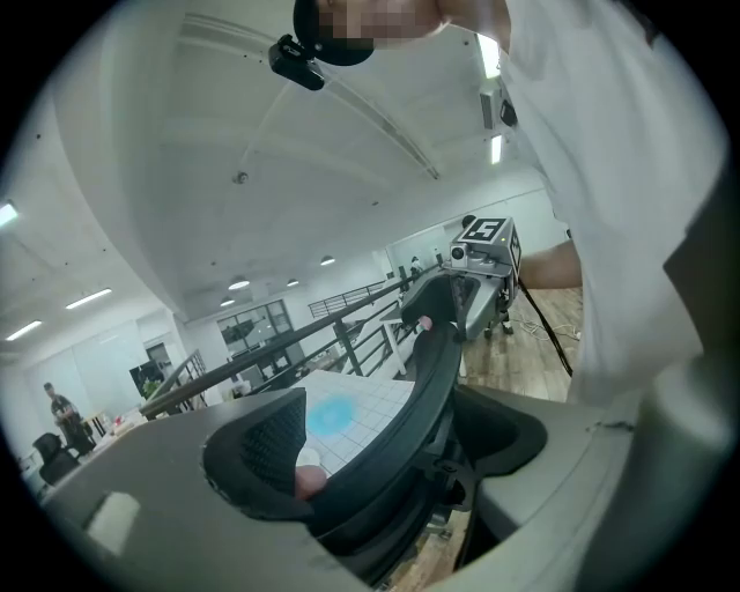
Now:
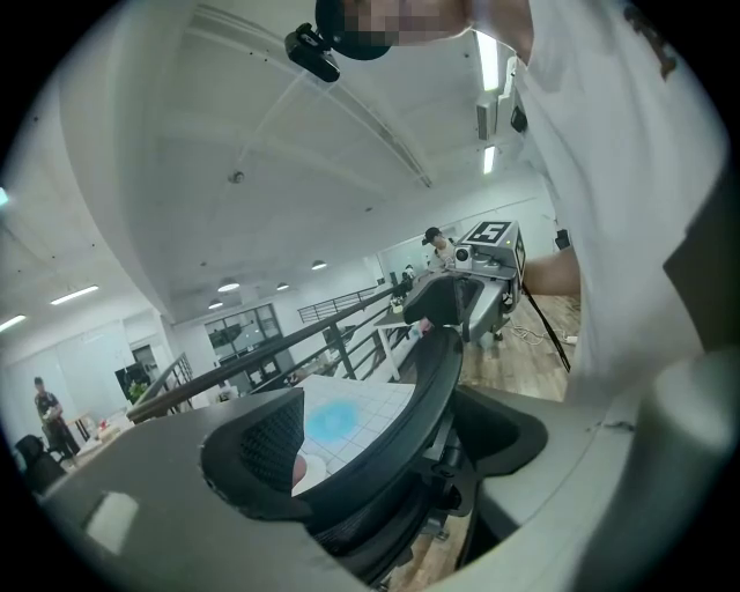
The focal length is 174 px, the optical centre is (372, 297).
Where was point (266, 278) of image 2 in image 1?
[276, 274]
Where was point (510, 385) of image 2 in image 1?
[516, 382]
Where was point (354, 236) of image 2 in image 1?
[362, 231]
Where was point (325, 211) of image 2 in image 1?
[332, 206]
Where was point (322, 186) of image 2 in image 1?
[327, 182]
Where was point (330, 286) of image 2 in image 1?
[339, 281]
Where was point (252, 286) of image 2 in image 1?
[263, 282]
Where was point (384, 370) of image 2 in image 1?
[390, 365]
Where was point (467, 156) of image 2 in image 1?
[474, 146]
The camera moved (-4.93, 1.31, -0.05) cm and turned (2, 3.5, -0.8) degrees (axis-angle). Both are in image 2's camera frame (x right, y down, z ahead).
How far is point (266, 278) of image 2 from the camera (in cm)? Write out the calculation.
Same point in image 1: (276, 274)
Lens distortion: too large to triangulate
Depth ≈ 514.8 cm
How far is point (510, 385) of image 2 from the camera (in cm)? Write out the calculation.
Same point in image 1: (516, 382)
Lens distortion: too large to triangulate
Depth ≈ 114.0 cm
